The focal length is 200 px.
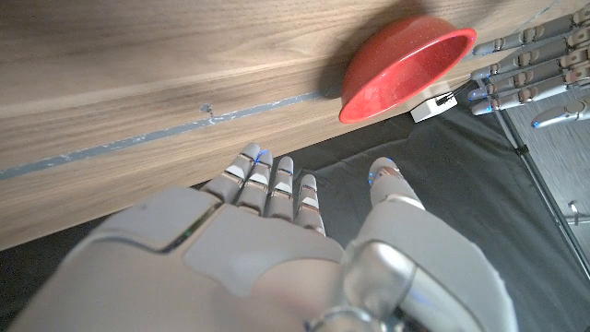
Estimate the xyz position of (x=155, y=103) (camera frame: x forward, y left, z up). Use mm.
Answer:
(190, 133, 60)

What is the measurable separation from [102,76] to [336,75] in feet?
0.795

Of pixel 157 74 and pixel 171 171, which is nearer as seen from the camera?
pixel 157 74

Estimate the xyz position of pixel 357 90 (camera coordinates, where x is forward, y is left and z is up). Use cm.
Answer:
(22.2, -6.4, 8.3)

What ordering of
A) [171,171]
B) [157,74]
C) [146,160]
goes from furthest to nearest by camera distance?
[171,171] > [146,160] > [157,74]

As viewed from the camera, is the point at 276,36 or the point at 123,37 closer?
the point at 123,37

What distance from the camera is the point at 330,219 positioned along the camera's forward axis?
0.542 m

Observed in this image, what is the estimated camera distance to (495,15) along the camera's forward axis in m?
0.320

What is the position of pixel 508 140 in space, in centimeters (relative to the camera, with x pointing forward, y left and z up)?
(76.9, -78.8, 11.3)

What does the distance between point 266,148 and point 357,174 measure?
11.28 inches

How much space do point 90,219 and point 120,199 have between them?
9.4 cm

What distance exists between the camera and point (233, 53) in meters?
0.175

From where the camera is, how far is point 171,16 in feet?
0.421

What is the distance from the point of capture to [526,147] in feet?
2.353

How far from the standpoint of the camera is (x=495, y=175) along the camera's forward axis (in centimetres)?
71.2

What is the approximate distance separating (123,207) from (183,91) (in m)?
0.347

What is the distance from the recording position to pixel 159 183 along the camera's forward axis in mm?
375

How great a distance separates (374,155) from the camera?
2.059 feet

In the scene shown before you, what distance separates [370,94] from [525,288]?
0.780 metres

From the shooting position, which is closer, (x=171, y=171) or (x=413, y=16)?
(x=413, y=16)

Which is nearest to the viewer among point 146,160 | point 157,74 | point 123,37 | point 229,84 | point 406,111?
point 123,37

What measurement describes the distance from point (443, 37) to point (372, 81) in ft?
0.219

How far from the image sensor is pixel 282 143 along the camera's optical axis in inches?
18.32
